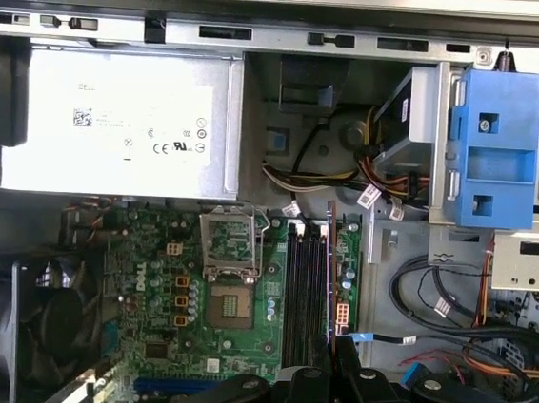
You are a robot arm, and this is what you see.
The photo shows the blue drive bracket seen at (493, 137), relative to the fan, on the right.
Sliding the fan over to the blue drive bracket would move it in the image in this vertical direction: up.
